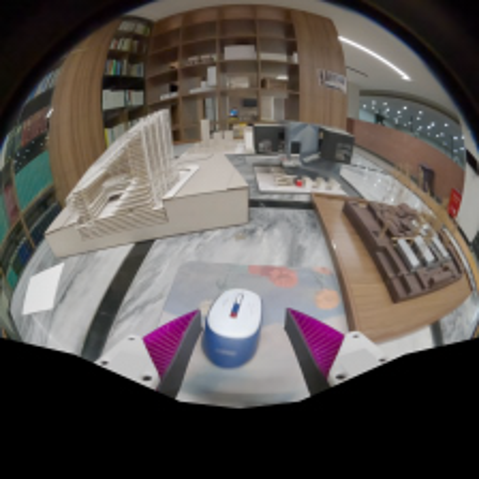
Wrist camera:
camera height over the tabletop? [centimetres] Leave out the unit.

22.6

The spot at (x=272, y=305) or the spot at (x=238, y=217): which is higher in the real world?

spot at (x=238, y=217)

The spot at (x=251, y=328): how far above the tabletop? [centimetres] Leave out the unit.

4.1

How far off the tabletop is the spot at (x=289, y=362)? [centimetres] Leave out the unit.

0.0

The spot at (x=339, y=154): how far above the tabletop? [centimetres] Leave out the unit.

13.8

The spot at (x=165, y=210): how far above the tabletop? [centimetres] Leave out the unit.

6.3

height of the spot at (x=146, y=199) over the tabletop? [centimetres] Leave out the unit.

9.3

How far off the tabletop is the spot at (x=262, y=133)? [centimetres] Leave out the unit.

16.2

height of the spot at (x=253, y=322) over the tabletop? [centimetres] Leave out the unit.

3.9

